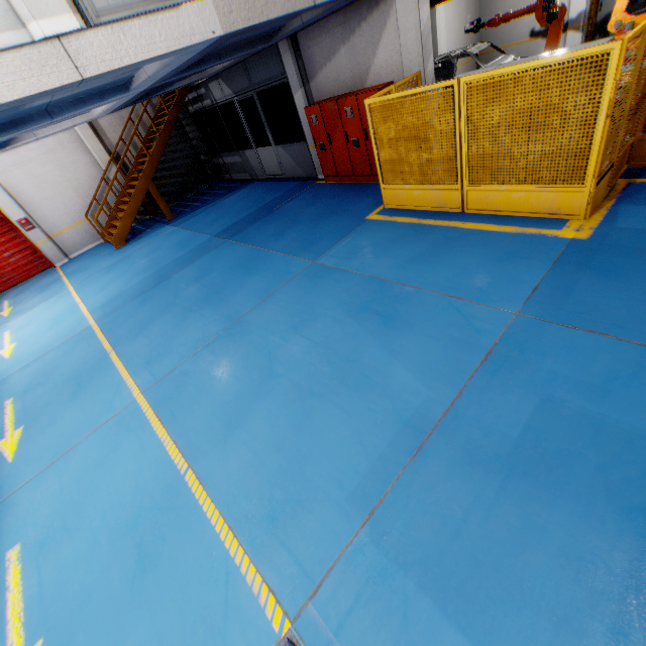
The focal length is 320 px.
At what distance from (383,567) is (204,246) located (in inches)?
361

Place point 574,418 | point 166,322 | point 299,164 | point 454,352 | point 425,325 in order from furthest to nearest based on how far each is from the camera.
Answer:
point 299,164
point 166,322
point 425,325
point 454,352
point 574,418

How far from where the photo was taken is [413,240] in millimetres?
6250

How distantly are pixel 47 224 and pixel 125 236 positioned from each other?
10.8 ft

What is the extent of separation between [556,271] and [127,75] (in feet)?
26.4

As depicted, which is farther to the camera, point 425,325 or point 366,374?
point 425,325

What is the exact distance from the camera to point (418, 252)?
5.88 meters

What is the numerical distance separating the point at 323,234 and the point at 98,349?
18.1 feet

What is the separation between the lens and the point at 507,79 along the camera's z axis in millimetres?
4809

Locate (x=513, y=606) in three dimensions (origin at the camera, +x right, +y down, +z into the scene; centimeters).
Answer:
(130, 194, 221)

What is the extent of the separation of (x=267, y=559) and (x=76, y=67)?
18.7ft

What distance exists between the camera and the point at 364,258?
6.29m

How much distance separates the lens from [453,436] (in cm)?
320

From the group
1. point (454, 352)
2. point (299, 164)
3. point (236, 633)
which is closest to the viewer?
point (236, 633)

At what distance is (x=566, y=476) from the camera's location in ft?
8.75

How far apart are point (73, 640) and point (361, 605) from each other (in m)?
2.63

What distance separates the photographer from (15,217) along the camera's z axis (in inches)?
475

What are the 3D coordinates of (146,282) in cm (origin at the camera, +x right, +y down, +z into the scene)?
(-486, -113, 891)

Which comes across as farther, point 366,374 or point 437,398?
point 366,374

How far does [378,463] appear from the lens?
3.22 m

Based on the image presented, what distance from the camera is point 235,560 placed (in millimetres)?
2951

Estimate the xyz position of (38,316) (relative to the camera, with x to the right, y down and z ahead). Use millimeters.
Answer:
(-8343, -193, 9484)
